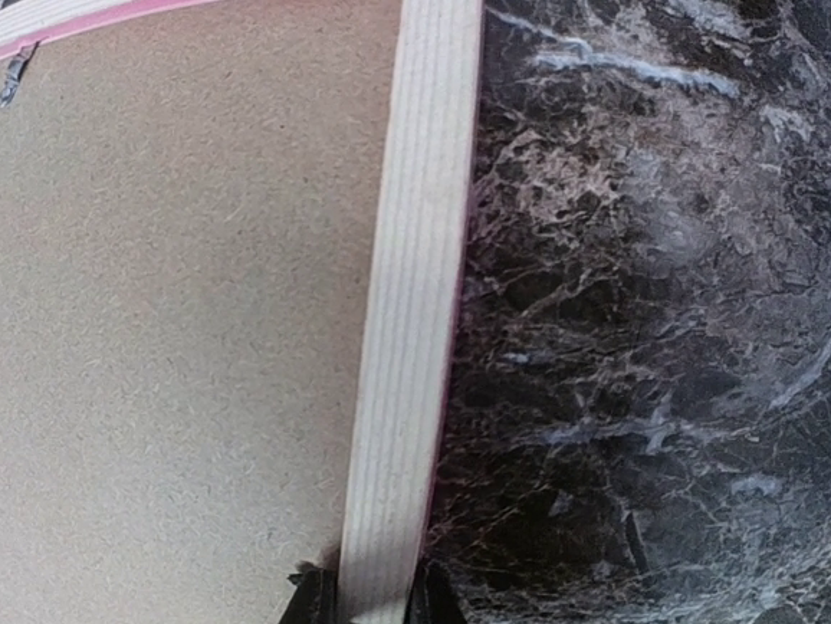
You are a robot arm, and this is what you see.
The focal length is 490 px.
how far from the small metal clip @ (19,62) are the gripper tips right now 174 mm
